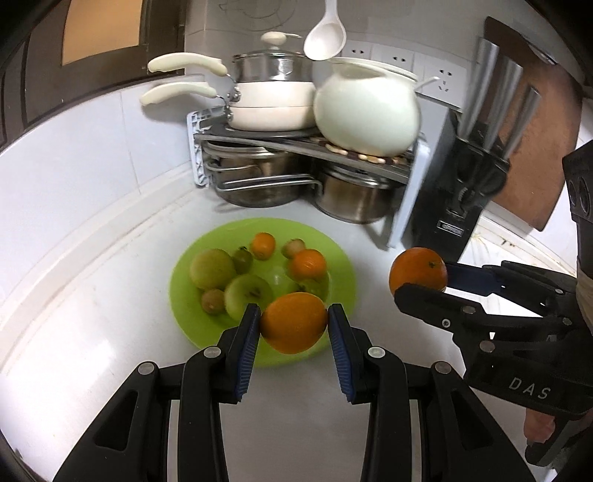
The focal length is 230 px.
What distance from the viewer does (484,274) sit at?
0.113 m

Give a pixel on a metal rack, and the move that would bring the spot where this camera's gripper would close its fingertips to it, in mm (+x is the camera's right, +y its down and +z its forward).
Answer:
[297, 148], offset (4, -176, 163)

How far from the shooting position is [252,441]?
0.465ft

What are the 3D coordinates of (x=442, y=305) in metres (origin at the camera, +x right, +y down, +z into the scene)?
(0.075, 0.028, 0.095)

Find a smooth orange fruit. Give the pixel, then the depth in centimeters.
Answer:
(294, 322), 10.9 centimeters

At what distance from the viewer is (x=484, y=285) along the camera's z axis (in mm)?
113

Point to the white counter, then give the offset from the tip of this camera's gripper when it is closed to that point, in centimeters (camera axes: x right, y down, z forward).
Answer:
(111, 297), offset (-24.9, 2.8, 10.2)

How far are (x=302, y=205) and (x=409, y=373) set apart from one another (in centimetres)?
37.3

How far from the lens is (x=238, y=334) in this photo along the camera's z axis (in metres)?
0.093

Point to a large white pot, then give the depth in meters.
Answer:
(367, 111), 0.222 meters

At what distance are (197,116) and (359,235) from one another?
1.202ft

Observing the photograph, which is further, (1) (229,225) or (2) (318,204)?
(2) (318,204)

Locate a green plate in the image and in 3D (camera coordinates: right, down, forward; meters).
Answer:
(334,252), at (0.053, 0.002, 0.298)

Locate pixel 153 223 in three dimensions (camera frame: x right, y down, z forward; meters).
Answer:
(-0.255, -0.051, 0.357)

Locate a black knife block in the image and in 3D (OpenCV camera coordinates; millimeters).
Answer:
(463, 185), at (218, -84, 225)

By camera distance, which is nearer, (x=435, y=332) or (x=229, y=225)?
(x=435, y=332)

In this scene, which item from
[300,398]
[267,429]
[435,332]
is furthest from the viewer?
[435,332]

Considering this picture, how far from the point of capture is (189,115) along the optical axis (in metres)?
0.330

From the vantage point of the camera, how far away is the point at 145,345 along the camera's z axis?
19.6cm

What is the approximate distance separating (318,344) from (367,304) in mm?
91

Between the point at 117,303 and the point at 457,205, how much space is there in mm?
479

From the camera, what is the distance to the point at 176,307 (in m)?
0.217

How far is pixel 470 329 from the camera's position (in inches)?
2.94
